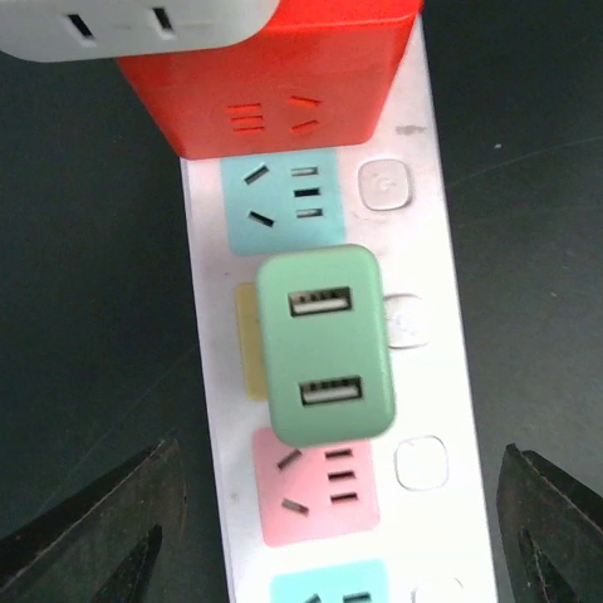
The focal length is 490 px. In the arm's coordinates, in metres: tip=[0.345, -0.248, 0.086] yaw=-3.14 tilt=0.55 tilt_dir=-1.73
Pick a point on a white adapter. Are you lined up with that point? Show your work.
White adapter: at (32, 30)
Going straight down, the gripper lands at: (327, 435)
Gap right in the image: about -0.050 m
Gap up in the image: about 0.072 m
Image right, in the arm's axes = (cos(yaw), sin(yaw)) = (cos(-3.14), sin(-3.14)) = (-1.000, -0.002)
Image up, in the arm's axes = (-sin(yaw), cos(yaw)) = (0.002, -1.000)
Move = gap right * image right + gap up * image up = -0.050 * (-1.000, -0.002) + 0.072 * (0.002, -1.000) = (0.050, -0.072) m
Target = tip + move = (0.345, -0.248) + (0.050, -0.072) = (0.395, -0.320) m
Length of the move = sqrt(0.050^2 + (-0.072)^2) = 0.088 m
Lined up (within 0.02 m)? 0.088 >= 0.02, so no
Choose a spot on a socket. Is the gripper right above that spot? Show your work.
Socket: at (317, 493)
Going straight down, the gripper lands at: (327, 435)
Gap right in the image: about -0.003 m
Gap up in the image: about -0.016 m
Image right, in the arm's axes = (cos(yaw), sin(yaw)) = (cos(-3.14), sin(-3.14)) = (-1.000, -0.002)
Image up, in the arm's axes = (-sin(yaw), cos(yaw)) = (0.002, -1.000)
Move = gap right * image right + gap up * image up = -0.003 * (-1.000, -0.002) + (-0.016) * (0.002, -1.000) = (0.003, 0.016) m
Target = tip + move = (0.345, -0.248) + (0.003, 0.016) = (0.348, -0.232) m
Length of the move = sqrt(0.003^2 + 0.016^2) = 0.016 m
Lined up (within 0.02 m)? 0.016 < 0.02, so yes
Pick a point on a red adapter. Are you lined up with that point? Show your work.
Red adapter: at (305, 84)
Going straight down, the gripper lands at: (327, 435)
Gap right in the image: about -0.008 m
Gap up in the image: about 0.082 m
Image right, in the arm's axes = (cos(yaw), sin(yaw)) = (cos(-3.14), sin(-3.14)) = (-1.000, -0.002)
Image up, in the arm's axes = (-sin(yaw), cos(yaw)) = (0.002, -1.000)
Move = gap right * image right + gap up * image up = -0.008 * (-1.000, -0.002) + 0.082 * (0.002, -1.000) = (0.008, -0.082) m
Target = tip + move = (0.345, -0.248) + (0.008, -0.082) = (0.353, -0.330) m
Length of the move = sqrt(0.008^2 + (-0.082)^2) = 0.082 m
Lined up (within 0.02 m)? 0.082 >= 0.02, so no
